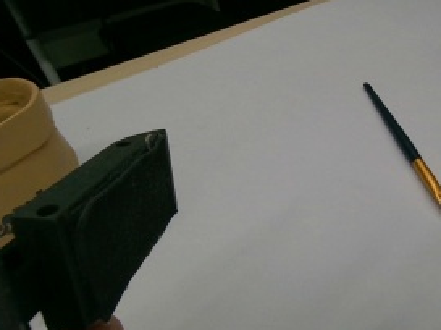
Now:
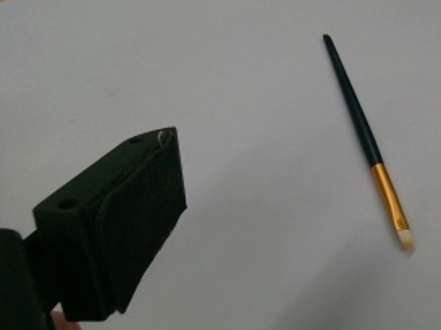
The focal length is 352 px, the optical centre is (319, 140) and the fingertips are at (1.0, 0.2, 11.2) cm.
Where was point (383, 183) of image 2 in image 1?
[423, 171]
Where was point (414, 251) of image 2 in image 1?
out of view
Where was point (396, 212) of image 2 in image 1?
[437, 189]
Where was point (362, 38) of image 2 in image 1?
[396, 84]
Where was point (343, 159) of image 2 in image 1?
[387, 159]
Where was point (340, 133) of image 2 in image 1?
[383, 143]
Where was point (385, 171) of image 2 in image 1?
[424, 163]
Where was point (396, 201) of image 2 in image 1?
[436, 182]
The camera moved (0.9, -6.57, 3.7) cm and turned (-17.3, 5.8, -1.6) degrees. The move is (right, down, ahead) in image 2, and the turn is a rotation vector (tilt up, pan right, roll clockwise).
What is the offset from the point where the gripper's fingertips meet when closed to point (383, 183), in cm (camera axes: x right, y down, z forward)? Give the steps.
In image 1: (423, 171)
Lens distortion: small
Without the rotation = (423, 171) rotated by (17.3, -5.8, 1.6) degrees = (387, 66)
Parallax in y = 66 - 183 = -117 px
Pixels from centre = 66 - 140 = -74 px
Depth = (focal length * move down - pixels from centre * move ahead) / parallax = (352 * (-6.57) - (-74) * 3.7) / (-117) = (-2312.64 - (-273.8)) / (-117) = -2038.84 / (-117) = 17.4 cm
Right of the camera = (x - centre x) * depth / focal length = (383 - 319) * 17.4 / 352 = 3.2 cm
Down from the camera = (y - centre y) * depth / focal length = (183 - 140) * 17.4 / 352 = 2.1 cm
Offset = (right, down, depth) - fingertips = (3.2, 2.1, 17.4) - (1.0, 0.2, 11.2) = (2.2, 1.9, 6.2) cm
Between the fingers? no
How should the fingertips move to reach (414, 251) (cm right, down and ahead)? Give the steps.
In image 1: out of view, so can't triangulate
Depth by eye: about 16.1 cm
Right of the camera = (x - centre x) * depth / focal length = (414 - 319) * 16.1 / 352 = 4.3 cm
Down from the camera = (y - centre y) * depth / focal length = (251 - 140) * 16.1 / 352 = 5.1 cm
Offset = (right, down, depth) - fingertips = (4.3, 5.1, 16.1) - (1.0, 0.2, 11.2) = (3.3, 4.9, 4.9) cm
Between the fingers? no
